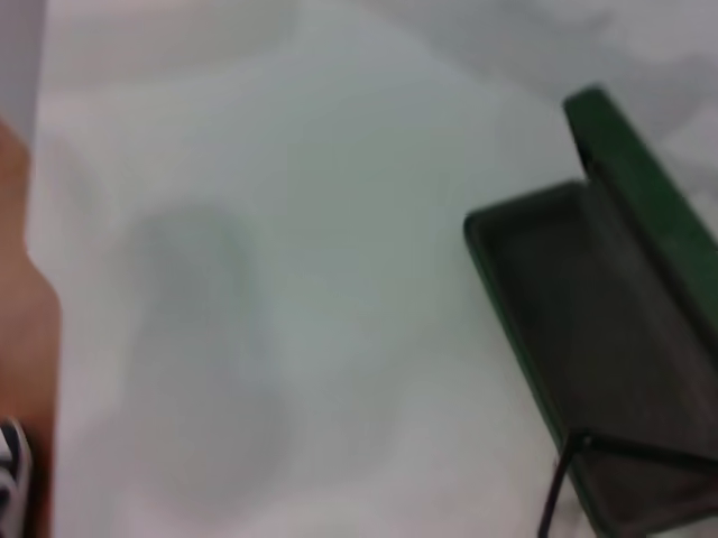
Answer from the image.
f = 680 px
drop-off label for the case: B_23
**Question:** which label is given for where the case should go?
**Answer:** the case should go to B_23.

**Question:** What distance separates the surface at (563, 408) from the open case seen at (595, 325) (inches)? Reply in plain English.
**Answer:** It comes to 1.5 inches.

**Question:** At what distance from the camera does the surface at (583, 186) appear (inches)? Reply in plain English.
**Answer:** The surface at (583, 186) sits about 12.5 inches away.

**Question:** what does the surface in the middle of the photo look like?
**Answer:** pale, whitish and shiny, with blurry grey patches

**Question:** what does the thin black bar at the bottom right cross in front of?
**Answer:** the open green case

**Question:** What depth does the camera see the open case seen at (595, 325) at (inches)? Reply in plain English.
**Answer:** About 11.2 inches.

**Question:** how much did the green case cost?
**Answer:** can't tell from the photo

